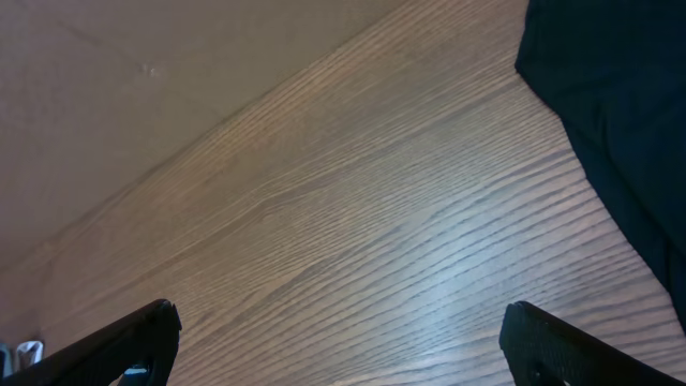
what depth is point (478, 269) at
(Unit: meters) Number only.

0.319

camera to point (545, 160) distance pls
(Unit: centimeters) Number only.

31.9

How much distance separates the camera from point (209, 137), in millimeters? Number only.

521

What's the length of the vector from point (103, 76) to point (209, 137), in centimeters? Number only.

16.1

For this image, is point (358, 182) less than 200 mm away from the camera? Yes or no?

no

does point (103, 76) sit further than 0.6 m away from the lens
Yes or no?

no

